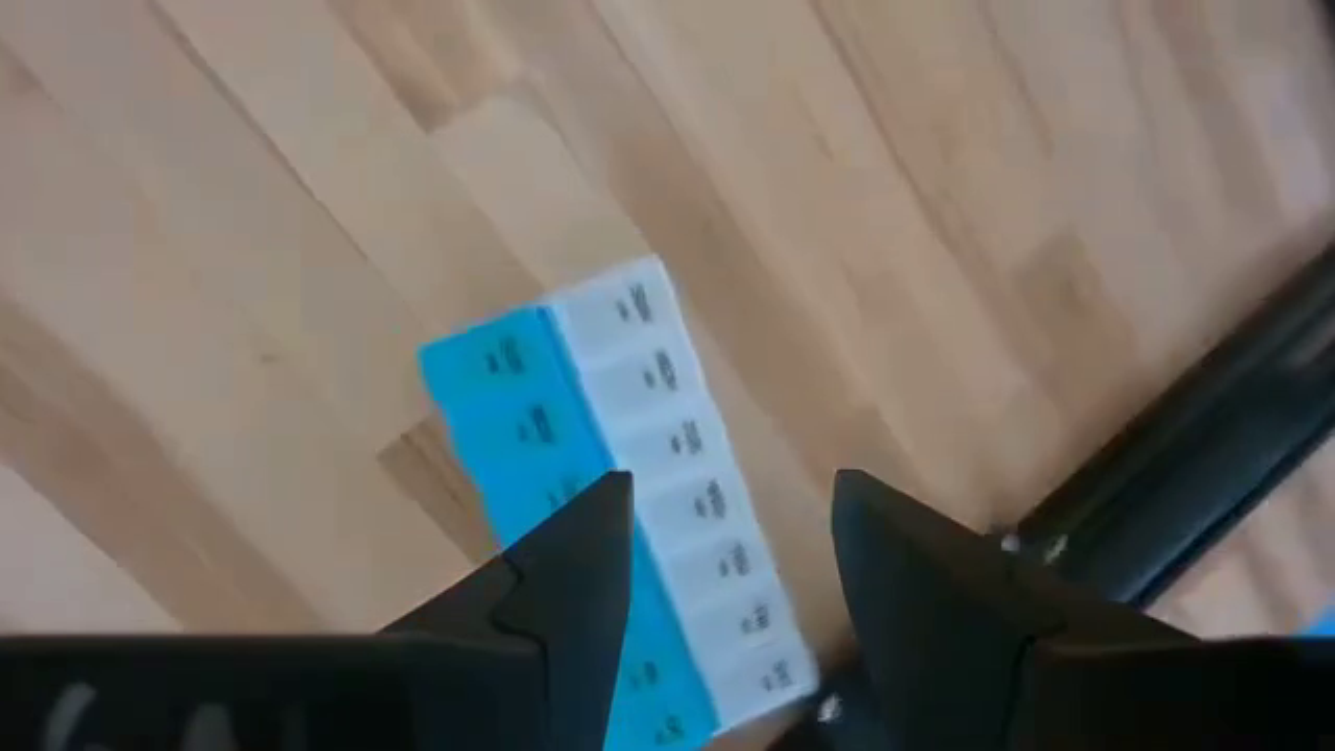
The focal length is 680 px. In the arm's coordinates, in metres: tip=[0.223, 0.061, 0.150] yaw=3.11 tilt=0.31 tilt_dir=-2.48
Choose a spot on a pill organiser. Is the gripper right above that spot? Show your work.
Pill organiser: at (568, 386)
Going straight down, the gripper lands at: (608, 368)
Gap right in the image ≈ -0.014 m
Gap up in the image ≈ -0.006 m
Image right, in the arm's axes = (cos(yaw), sin(yaw)) = (cos(3.11), sin(3.11)) = (-1.000, 0.032)
Image up, in the arm's axes = (-sin(yaw), cos(yaw)) = (-0.032, -1.000)
Move = gap right · image right + gap up · image up = -0.014 · (-1.000, 0.032) + (-0.006) · (-0.032, -1.000) = (0.014, 0.006) m
New position = tip + move = (0.223, 0.061) + (0.014, 0.006) = (0.237, 0.067) m
Distance to move = √(0.014² + 0.006²) = 0.015 m
Lined up (within 0.02 m)? 0.015 < 0.02, so yes
